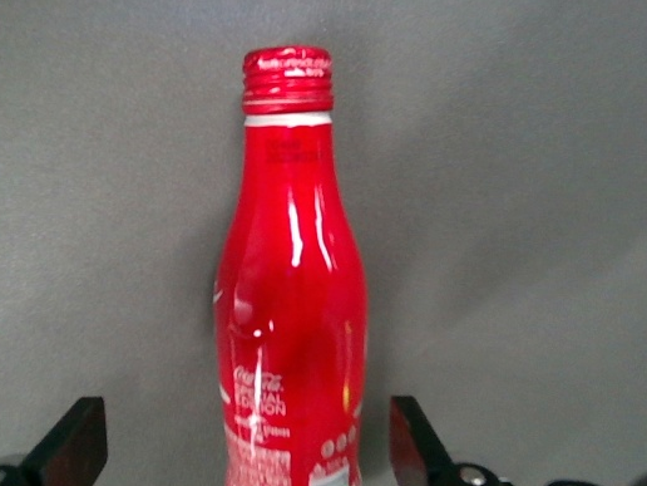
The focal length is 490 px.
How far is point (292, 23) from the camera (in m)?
0.167
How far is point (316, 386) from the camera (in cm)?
15.1
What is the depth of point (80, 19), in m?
0.162
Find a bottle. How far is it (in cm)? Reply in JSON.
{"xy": [290, 294], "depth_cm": 14.5}
